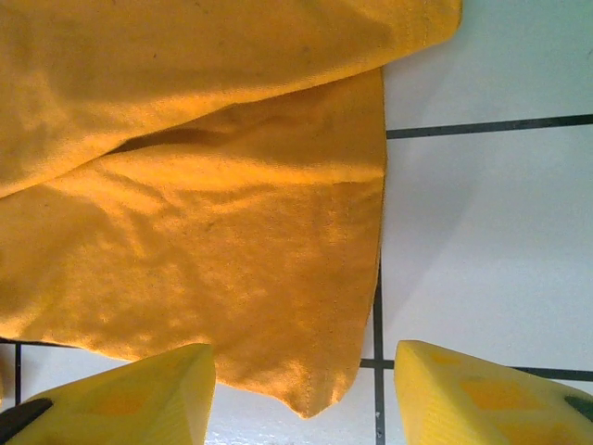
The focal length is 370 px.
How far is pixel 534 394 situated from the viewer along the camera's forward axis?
0.064 metres

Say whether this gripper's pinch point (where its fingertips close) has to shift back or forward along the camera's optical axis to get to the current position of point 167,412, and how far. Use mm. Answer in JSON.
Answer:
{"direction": "back", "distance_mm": 29}

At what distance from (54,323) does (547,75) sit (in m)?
0.259

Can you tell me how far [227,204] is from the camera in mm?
174

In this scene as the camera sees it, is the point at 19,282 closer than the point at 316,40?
No

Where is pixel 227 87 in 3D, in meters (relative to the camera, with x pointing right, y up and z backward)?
(-0.030, 0.061, -0.160)

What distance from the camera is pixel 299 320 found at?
16.5 centimetres

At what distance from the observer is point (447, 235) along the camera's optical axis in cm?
15.3

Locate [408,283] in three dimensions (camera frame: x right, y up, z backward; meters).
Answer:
(0.048, -0.024, -0.156)

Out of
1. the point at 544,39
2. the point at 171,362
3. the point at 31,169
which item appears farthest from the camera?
the point at 31,169

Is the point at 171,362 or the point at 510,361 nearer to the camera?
the point at 171,362

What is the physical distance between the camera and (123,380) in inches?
2.80

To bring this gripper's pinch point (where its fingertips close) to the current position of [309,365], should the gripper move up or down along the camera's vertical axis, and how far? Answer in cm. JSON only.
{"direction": "down", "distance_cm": 2.8}

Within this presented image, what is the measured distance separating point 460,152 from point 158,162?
140 millimetres

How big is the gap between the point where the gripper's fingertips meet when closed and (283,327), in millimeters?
75

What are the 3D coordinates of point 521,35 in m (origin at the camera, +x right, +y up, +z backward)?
(0.092, 0.078, -0.148)

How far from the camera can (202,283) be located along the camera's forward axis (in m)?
0.175

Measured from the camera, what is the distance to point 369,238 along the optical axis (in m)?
0.159

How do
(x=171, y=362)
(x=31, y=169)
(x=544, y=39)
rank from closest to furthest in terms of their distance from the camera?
(x=171, y=362) → (x=544, y=39) → (x=31, y=169)

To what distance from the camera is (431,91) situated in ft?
0.511

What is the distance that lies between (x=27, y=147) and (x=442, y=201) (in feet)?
0.665

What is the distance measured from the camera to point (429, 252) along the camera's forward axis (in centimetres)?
15.4

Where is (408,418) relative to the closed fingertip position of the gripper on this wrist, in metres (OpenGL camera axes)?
(0.024, -0.010, 0.009)

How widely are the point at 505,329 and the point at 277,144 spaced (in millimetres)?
125

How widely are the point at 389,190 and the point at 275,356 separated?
0.090 m

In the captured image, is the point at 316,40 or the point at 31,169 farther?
the point at 31,169

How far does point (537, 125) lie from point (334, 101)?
83 millimetres
